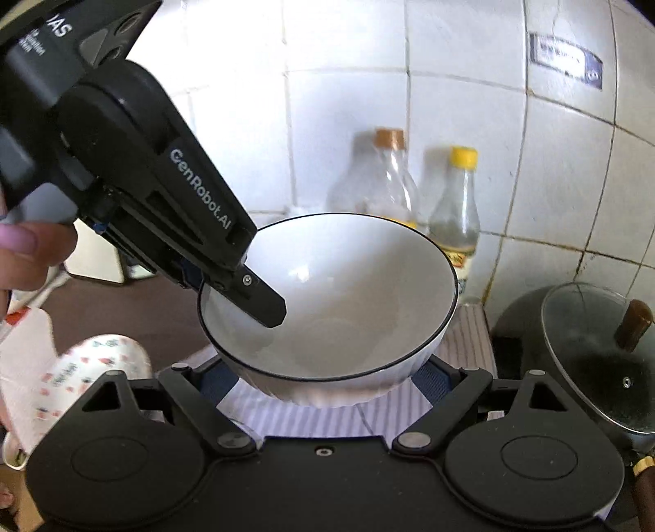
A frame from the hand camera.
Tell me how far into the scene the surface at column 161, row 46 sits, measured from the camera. 0.304 m or so.
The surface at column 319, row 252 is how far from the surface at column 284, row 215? Roughly 0.289 m in a straight line.
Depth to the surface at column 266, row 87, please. 0.327 m.
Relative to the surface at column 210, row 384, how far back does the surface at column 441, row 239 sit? About 0.232 m.
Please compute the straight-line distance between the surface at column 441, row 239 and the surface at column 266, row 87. approx 0.291 m
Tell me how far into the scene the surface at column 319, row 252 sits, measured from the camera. Close to 0.157 m.
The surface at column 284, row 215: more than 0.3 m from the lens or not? Yep
